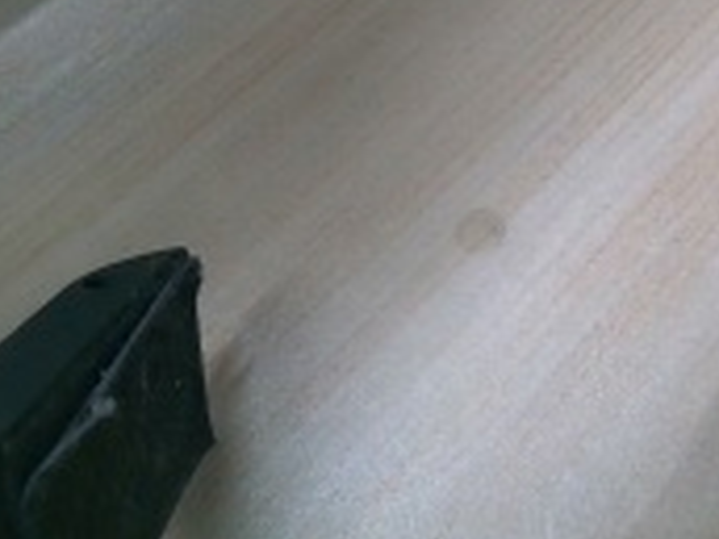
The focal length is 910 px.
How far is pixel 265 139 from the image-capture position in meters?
0.126

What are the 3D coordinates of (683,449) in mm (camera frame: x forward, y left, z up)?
(100, -37, -20)

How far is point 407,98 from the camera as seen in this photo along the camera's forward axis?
12.7 centimetres

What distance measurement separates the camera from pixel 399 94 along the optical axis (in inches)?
5.02

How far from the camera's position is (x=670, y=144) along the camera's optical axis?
0.391 feet

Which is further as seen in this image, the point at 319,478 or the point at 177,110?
the point at 177,110

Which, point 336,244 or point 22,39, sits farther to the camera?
point 22,39

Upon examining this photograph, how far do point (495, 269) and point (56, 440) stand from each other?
60 mm

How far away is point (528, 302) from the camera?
0.111m

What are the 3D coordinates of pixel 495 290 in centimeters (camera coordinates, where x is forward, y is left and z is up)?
(11.2, -1.7, -0.3)

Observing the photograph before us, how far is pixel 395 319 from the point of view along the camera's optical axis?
0.367 ft

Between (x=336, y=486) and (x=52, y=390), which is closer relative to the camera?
(x=52, y=390)

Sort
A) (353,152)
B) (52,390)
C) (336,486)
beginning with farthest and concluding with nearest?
1. (353,152)
2. (336,486)
3. (52,390)

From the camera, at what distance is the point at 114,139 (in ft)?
0.422

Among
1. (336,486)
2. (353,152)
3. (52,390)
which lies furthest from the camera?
(353,152)

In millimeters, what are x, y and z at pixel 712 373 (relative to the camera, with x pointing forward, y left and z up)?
(104, -42, -12)

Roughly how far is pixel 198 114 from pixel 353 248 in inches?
1.23

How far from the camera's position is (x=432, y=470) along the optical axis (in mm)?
103

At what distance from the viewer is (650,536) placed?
0.096m

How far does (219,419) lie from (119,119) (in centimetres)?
4.8

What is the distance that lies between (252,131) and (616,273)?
0.053 metres
